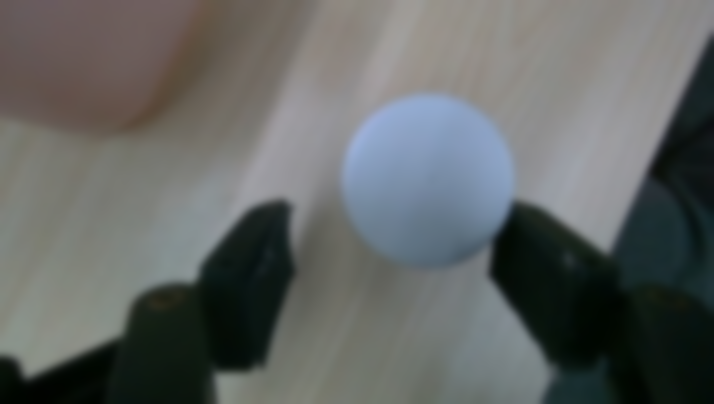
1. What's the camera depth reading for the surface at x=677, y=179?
25.8 centimeters
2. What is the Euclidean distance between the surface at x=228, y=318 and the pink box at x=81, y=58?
7.6 centimeters
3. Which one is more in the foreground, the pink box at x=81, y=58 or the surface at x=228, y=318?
The surface at x=228, y=318
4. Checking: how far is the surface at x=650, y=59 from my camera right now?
14.4 centimeters
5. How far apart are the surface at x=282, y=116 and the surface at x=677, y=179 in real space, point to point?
28.5 centimeters
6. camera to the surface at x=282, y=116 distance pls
13.4 centimeters
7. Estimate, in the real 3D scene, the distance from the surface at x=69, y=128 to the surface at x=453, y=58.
13.3 centimeters
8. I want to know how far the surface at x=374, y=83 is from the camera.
13.6 centimeters
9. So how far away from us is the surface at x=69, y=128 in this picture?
11.3 centimeters
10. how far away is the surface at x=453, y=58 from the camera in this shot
13.9 centimeters
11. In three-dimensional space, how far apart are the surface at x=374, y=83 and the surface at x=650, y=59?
11.1 centimeters
